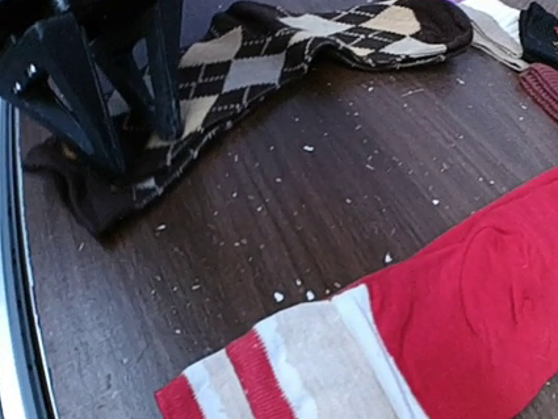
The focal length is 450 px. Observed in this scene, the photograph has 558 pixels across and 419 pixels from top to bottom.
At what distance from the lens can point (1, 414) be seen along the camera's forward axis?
14.8 cm

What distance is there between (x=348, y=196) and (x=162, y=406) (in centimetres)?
13.0

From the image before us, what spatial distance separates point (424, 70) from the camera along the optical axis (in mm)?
289

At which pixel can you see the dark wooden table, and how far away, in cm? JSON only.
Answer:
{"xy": [369, 167], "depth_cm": 23.1}

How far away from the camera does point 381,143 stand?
0.24 meters

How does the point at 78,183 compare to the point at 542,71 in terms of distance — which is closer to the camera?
the point at 78,183

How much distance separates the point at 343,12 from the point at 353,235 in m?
0.21

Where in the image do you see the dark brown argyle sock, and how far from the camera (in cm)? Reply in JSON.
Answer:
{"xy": [290, 42], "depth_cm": 27.6}

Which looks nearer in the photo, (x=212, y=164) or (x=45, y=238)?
(x=45, y=238)

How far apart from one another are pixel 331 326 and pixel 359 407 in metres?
0.03

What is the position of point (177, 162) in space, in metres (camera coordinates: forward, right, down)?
(0.222, -0.051, -0.024)

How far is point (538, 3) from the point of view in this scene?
339 mm

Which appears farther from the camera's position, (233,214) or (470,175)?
(470,175)

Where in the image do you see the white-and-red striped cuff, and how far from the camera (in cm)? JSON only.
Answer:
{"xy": [290, 410], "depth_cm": 14.4}

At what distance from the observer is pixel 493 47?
307 mm

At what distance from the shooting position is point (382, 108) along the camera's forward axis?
10.27 inches

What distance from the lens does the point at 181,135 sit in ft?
0.75

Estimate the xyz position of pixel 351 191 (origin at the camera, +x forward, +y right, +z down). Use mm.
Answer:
(220, 36, -9)

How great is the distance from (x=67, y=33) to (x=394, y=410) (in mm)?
190

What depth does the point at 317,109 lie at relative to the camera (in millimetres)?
258
